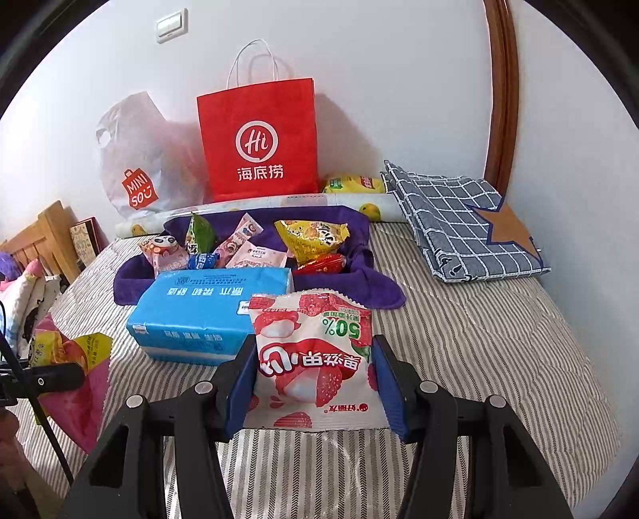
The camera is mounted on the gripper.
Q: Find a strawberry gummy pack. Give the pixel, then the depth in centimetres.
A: column 315, row 355, 10.2 cm
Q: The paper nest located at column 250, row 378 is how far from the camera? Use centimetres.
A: no paper nest in view
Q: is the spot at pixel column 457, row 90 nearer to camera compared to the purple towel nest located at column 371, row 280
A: nope
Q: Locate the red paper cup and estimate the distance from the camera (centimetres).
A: red paper cup not visible
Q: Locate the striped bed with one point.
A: column 479, row 351
